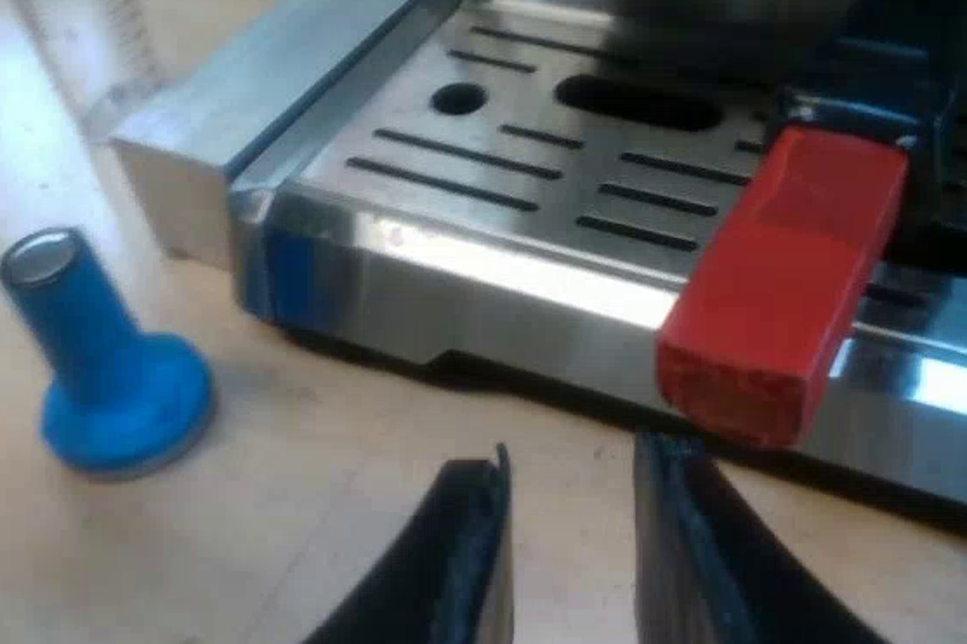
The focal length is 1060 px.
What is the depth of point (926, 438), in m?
0.257
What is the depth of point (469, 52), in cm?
36.7
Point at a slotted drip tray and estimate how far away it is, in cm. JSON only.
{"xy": [518, 138], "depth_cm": 33.0}
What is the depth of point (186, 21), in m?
0.514
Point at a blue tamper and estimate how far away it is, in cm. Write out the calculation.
Position in the image: (110, 372)
Endpoints: (78, 231), (145, 470)
Span in the image = sqrt((145 - 78)^2 + (470 - 231)^2) = 248 px
True span: about 7.3 cm
Distance = focal length * true span / span in the image = 1060 * 7.3 / 248 = 31.2 cm
